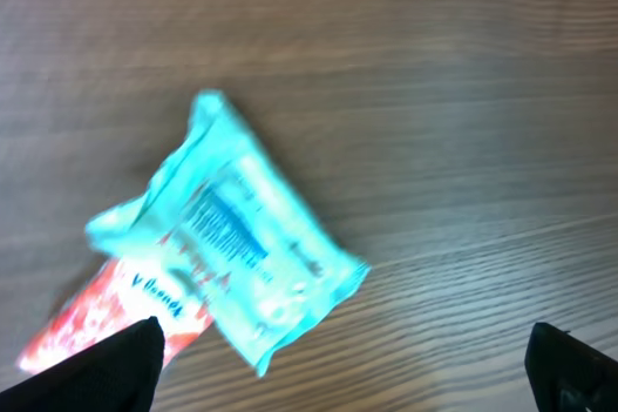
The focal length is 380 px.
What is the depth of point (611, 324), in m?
0.341
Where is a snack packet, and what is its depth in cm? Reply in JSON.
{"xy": [133, 292], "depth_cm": 16.8}
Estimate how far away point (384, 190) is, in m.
0.229
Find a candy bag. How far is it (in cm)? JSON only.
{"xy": [219, 222], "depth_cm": 17.4}
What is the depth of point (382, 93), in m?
0.212
